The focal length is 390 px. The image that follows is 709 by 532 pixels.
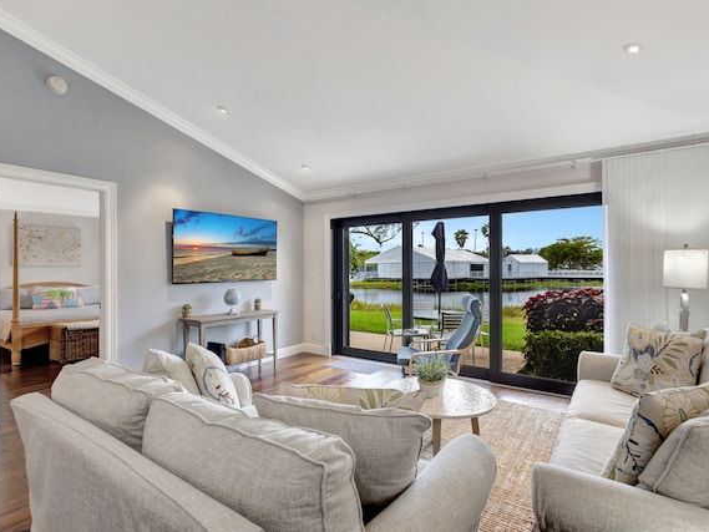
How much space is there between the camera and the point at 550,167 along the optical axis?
3.71m

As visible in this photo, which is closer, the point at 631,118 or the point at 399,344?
the point at 631,118

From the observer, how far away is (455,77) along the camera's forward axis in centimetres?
281

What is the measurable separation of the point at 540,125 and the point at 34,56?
13.6ft

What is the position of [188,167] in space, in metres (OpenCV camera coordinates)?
(-1.78, -1.06, 4.31)

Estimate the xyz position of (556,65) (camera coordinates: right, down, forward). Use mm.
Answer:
(1313, -1303, 2491)

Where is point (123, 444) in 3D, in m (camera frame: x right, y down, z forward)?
(-0.63, 0.49, 1.11)

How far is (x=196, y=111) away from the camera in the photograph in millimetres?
3963

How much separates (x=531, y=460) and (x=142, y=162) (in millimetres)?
4182

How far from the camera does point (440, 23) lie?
2346 millimetres

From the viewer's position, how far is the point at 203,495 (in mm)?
829

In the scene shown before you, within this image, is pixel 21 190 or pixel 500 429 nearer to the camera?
pixel 500 429

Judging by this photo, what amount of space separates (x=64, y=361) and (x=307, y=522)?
5.82m

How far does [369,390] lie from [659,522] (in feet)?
2.82

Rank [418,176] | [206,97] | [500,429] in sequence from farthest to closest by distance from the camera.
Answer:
[418,176], [206,97], [500,429]

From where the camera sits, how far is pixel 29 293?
6.04m

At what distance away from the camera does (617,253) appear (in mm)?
3320

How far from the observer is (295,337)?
18.5ft

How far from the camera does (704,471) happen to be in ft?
3.39

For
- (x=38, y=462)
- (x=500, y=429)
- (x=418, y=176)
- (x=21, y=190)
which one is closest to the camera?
(x=38, y=462)

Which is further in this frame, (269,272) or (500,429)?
(269,272)

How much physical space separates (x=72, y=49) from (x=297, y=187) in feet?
8.86

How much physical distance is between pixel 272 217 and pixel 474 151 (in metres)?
2.71
